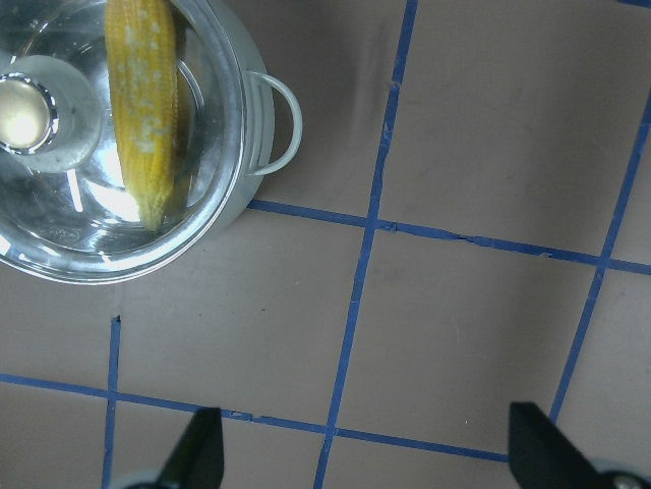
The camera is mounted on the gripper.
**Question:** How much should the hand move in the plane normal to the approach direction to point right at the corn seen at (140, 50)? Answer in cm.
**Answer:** Left 15 cm, up 18 cm

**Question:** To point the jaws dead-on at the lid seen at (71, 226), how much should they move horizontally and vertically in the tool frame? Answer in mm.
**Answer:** Left 214 mm, up 48 mm

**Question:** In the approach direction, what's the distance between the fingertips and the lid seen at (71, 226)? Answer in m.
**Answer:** 0.22 m

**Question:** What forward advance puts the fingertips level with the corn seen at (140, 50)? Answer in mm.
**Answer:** 209 mm

